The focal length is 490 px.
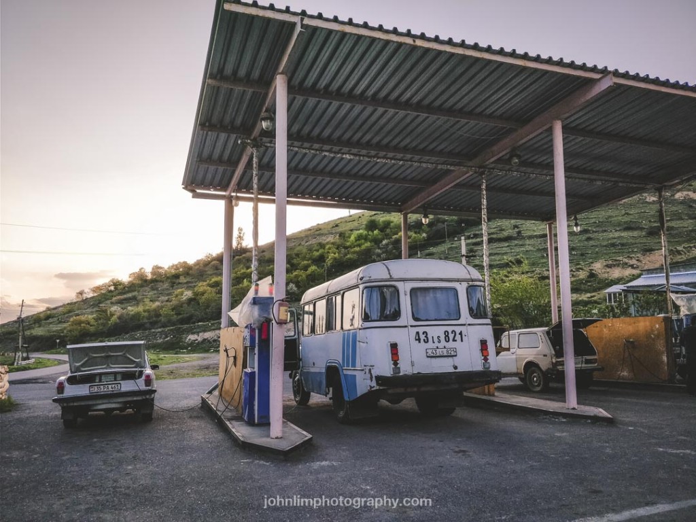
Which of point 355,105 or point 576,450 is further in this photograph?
point 355,105

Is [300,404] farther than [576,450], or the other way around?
[300,404]

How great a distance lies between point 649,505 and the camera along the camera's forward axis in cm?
455

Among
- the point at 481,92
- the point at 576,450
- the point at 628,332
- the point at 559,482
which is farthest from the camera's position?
the point at 628,332

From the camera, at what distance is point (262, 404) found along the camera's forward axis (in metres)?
8.84

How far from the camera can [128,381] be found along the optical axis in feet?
32.0

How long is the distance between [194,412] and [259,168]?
6955mm

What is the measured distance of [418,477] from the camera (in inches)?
222

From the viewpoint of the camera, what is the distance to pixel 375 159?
12.9 meters

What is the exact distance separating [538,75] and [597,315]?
21.5 m

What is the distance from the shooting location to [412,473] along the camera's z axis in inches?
229

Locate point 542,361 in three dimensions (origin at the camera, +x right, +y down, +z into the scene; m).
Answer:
(5.38, 2.79, 13.60)

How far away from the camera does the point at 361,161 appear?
14062 mm

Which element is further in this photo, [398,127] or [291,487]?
[398,127]

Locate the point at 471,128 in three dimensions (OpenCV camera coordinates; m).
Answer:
(3.07, -3.31, 12.26)

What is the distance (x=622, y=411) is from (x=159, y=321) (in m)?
53.1

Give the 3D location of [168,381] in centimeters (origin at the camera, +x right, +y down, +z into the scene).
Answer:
(-713, 479, 1952)

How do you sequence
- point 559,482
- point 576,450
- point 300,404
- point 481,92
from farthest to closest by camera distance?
point 300,404 → point 481,92 → point 576,450 → point 559,482

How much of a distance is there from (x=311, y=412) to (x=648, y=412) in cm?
700

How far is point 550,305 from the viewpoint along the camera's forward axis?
26.9 meters

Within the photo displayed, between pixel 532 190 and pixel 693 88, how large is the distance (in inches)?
275

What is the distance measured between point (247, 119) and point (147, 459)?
7600 mm

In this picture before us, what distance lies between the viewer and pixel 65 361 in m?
39.9
